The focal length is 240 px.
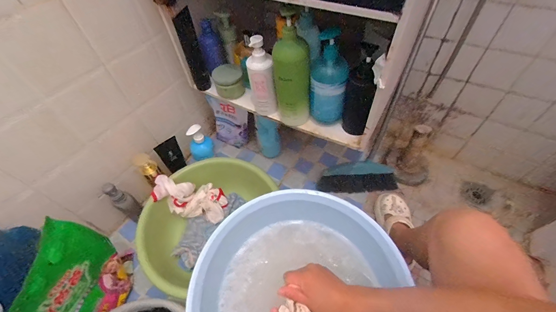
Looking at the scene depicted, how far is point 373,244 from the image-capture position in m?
0.502

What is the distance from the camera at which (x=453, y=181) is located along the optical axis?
3.309 feet

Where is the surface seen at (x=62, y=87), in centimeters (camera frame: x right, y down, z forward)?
(-49.9, -15.9, 56.8)

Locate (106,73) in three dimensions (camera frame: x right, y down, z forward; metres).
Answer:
(-0.441, -0.211, 0.629)

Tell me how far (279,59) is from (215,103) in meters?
0.508

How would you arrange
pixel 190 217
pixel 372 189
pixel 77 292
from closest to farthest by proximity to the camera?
pixel 77 292 → pixel 190 217 → pixel 372 189

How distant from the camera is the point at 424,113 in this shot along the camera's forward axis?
930mm

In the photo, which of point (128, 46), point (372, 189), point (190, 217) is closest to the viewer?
point (128, 46)

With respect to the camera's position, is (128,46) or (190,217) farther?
(190,217)

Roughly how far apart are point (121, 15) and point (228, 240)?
2.016ft

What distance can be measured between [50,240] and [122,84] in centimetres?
41.0

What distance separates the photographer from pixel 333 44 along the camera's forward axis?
495 millimetres

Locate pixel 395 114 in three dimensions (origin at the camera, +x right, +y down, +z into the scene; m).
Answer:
(0.476, -0.171, 0.996)

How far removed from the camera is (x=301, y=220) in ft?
1.973

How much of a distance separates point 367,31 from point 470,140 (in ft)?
2.571

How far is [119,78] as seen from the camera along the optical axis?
2.173 feet

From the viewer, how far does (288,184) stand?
3.101ft

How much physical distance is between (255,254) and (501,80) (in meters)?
0.915

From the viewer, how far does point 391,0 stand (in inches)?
13.29

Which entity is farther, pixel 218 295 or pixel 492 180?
pixel 492 180

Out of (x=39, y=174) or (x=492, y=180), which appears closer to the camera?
(x=39, y=174)

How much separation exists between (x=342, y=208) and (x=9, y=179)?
0.734 meters

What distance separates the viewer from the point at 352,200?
85.8 cm
